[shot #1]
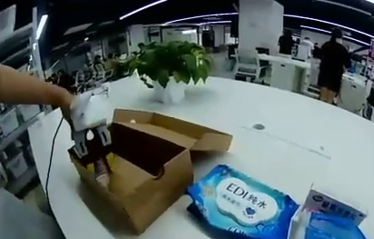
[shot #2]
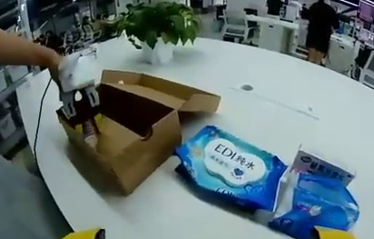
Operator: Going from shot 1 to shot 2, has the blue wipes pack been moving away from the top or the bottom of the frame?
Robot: the bottom
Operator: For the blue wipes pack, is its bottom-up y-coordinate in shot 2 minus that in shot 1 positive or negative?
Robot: positive
